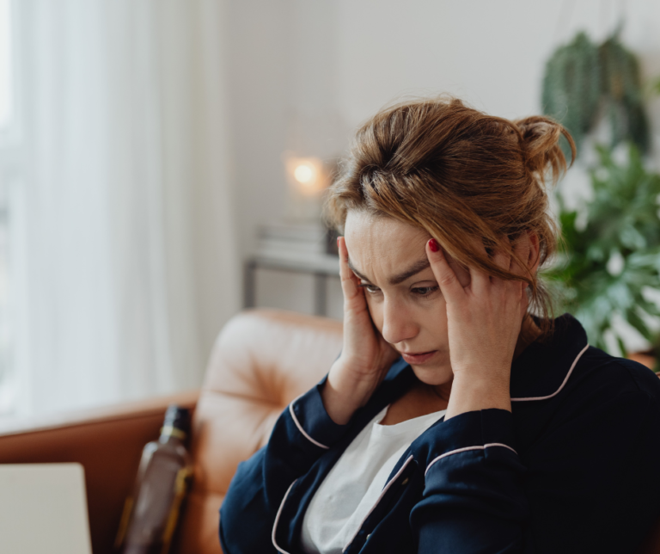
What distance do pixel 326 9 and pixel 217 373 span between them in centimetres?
189

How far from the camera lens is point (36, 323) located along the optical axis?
2.07 meters

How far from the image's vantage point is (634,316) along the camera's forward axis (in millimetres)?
1378

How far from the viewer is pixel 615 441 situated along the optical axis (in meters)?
0.70

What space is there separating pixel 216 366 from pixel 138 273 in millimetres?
922

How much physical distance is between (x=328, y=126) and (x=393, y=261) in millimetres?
1786

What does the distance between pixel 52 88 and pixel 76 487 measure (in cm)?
153

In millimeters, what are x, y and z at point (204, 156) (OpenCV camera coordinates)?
(-496, -476, 2369)

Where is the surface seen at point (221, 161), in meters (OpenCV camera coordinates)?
(-0.44, -0.46, 2.39)

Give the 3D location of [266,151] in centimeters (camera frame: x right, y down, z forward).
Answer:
(-30, -59, 283)

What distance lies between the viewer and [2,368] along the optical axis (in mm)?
2188

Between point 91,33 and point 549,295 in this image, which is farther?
point 91,33

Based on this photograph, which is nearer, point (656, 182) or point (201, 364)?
point (656, 182)

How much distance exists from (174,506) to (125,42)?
5.24 feet

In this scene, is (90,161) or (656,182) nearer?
(656,182)

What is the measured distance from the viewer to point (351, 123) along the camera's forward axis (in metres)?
2.56

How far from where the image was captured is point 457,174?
75 cm

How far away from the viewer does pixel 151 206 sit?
7.30 feet

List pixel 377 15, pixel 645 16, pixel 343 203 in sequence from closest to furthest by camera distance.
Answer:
1. pixel 343 203
2. pixel 645 16
3. pixel 377 15

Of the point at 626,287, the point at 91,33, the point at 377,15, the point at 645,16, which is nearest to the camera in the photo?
the point at 626,287

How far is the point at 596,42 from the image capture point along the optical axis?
5.70 feet

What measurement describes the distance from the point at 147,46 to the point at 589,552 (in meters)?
2.10

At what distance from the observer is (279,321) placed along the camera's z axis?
1431mm
